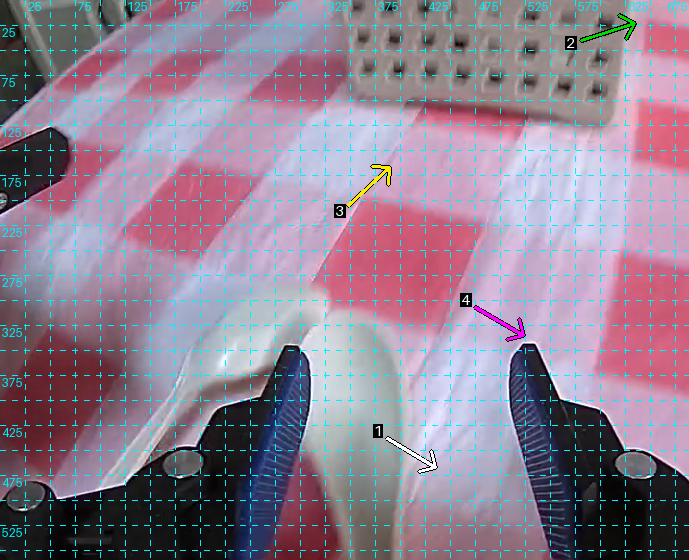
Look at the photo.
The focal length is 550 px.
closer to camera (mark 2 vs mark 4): mark 4
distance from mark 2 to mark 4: 0.269 metres
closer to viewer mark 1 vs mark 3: mark 1
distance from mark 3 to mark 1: 0.144 metres
